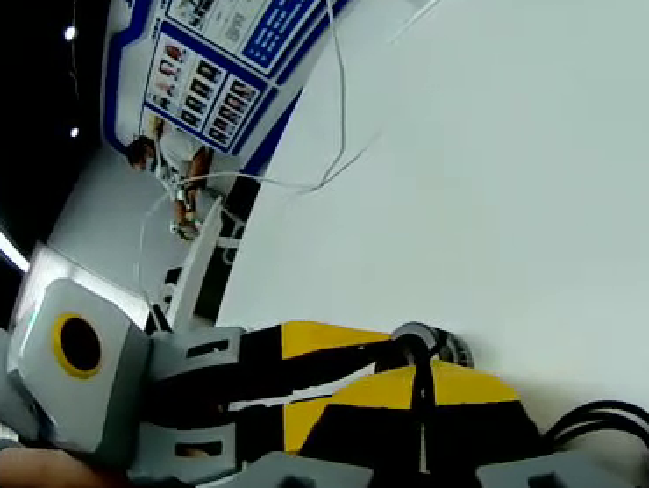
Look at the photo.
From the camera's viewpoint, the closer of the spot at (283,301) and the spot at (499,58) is the spot at (499,58).
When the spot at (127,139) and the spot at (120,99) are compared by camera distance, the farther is the spot at (127,139).
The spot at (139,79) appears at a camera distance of 3005 millimeters.
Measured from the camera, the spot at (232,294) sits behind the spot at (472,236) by 435 millimeters.
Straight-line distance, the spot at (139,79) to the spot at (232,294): 3326 millimeters.
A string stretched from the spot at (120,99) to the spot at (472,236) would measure 4137 millimeters.
